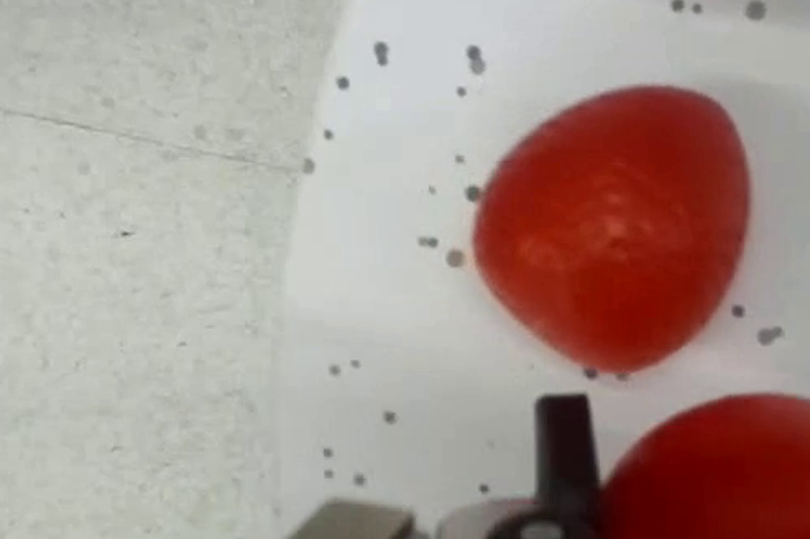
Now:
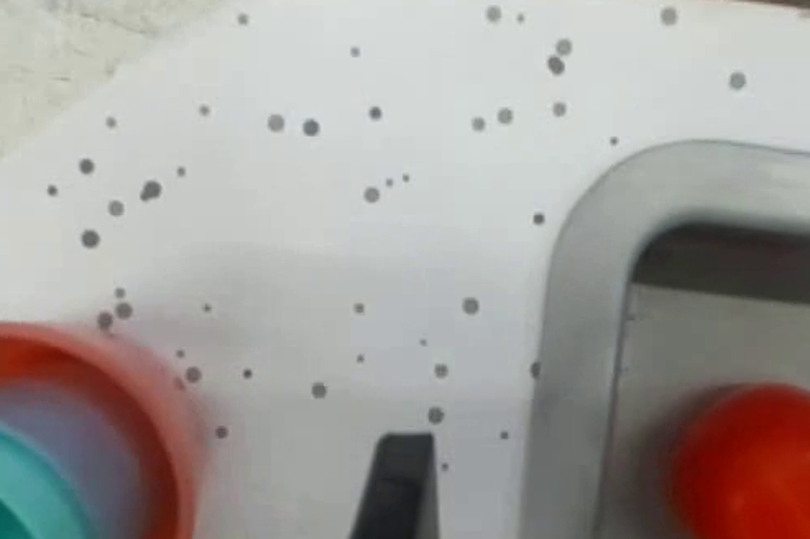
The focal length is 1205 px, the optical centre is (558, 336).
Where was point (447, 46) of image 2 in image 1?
out of view
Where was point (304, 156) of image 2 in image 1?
out of view
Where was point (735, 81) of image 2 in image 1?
out of view
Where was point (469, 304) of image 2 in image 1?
out of view
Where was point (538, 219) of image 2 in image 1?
out of view
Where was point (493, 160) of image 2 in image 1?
out of view
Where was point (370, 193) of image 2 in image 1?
out of view
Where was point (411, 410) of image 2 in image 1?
out of view
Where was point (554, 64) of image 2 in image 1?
out of view
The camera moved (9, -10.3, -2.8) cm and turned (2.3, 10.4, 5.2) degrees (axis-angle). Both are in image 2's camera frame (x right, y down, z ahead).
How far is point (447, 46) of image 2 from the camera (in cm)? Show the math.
In image 1: out of view, so can't triangulate
Depth ≈ 22.1 cm
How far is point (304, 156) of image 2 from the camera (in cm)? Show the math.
In image 1: out of view, so can't triangulate
Depth ≈ 22.4 cm
